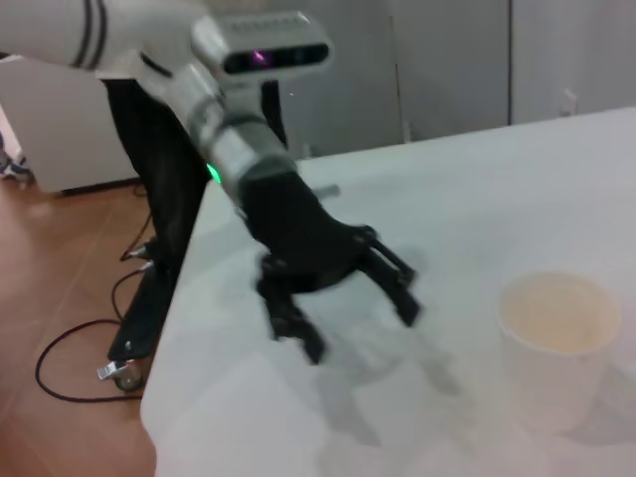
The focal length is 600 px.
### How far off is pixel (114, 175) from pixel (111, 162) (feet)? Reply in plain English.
The distance of pixel (111, 162) from pixel (114, 175) is about 0.2 ft.

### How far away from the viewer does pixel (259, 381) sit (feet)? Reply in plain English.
Pixel (259, 381) lies at roughly 1.5 ft from the camera.

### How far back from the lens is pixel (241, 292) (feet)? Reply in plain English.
The camera is separated from pixel (241, 292) by 1.8 ft.

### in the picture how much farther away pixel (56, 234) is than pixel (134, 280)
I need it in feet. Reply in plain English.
The depth gap between pixel (134, 280) and the farther pixel (56, 234) is 1.2 ft.

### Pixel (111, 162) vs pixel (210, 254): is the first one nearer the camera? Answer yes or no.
No

